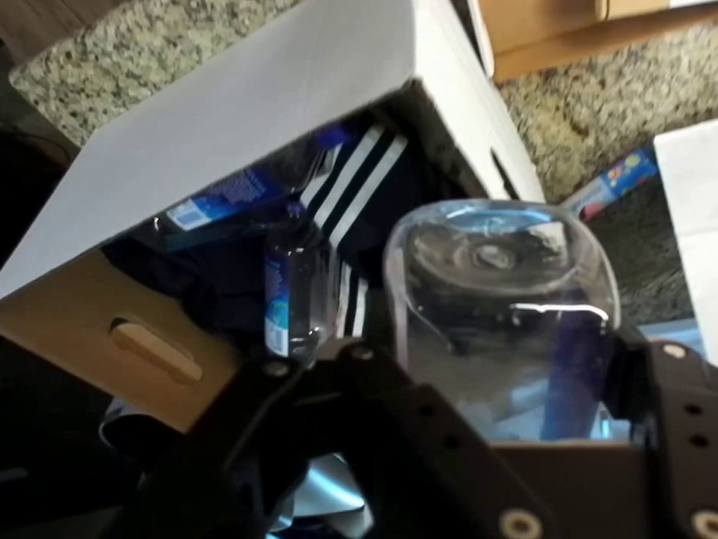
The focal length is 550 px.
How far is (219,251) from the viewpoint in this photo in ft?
1.773

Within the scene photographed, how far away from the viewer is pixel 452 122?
310mm

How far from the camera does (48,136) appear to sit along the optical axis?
1.565 m

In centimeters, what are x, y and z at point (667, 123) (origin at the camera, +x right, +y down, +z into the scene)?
(32.9, -15.6, 56.8)

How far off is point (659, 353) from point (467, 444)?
6.3 cm

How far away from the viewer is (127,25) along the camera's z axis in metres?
0.516

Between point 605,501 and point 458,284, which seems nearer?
point 605,501

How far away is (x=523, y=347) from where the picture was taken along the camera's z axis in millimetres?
152

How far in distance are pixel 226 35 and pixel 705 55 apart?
1.502ft

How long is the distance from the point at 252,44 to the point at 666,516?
471mm

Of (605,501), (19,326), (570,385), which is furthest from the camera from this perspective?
(19,326)

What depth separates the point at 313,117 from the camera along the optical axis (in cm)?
30.2

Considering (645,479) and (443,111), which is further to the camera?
(443,111)

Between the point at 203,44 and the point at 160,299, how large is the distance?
26.0cm

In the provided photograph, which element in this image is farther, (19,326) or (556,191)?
(556,191)

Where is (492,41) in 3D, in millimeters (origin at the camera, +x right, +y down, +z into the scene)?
(119, -202, 481)

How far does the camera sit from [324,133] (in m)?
0.426

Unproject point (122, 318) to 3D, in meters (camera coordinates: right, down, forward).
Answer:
(-0.230, 0.048, 0.549)

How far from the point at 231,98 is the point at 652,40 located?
0.394 m

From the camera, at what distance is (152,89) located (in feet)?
1.834

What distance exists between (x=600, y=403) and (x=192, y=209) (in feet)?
1.394

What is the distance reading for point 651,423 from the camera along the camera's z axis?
0.335 feet

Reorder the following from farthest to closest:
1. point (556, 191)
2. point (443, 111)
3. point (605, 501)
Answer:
point (556, 191) → point (443, 111) → point (605, 501)
